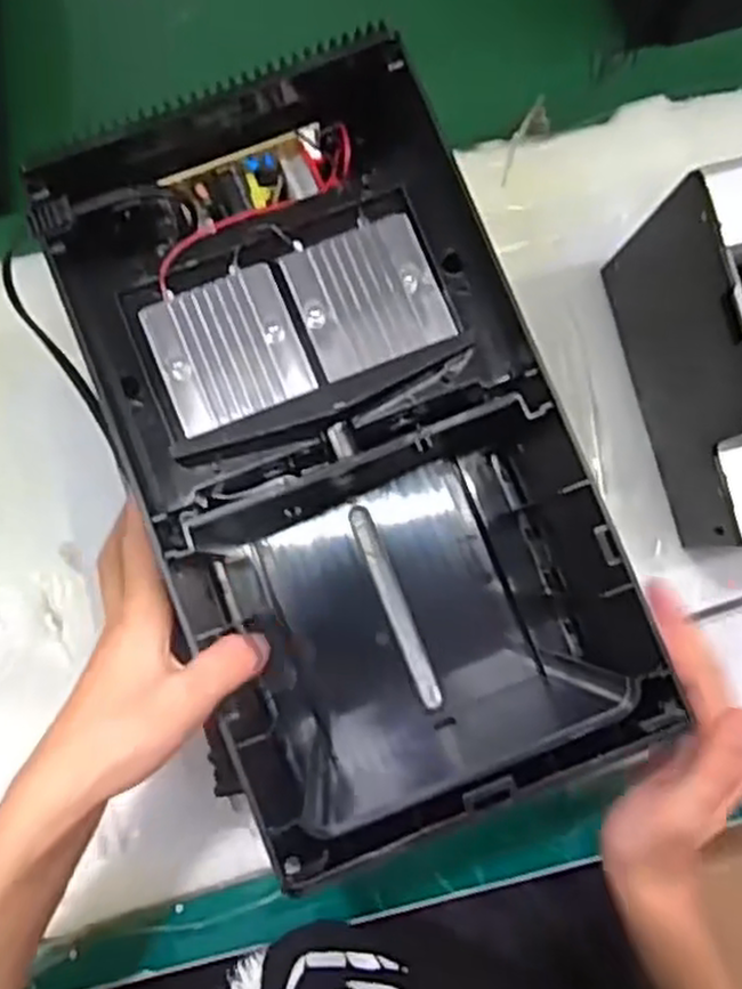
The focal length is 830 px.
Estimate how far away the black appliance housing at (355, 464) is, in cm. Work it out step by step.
Edge pixels: (192, 100), (481, 812)
Actual size ≈ 40.7 cm
Size in pixels = sqrt((481 - 192)^2 + (812 - 100)^2) = 768 px
Depth = focal length * actual size / size in pixels = 830 * 40.7 / 768 = 44.0 cm
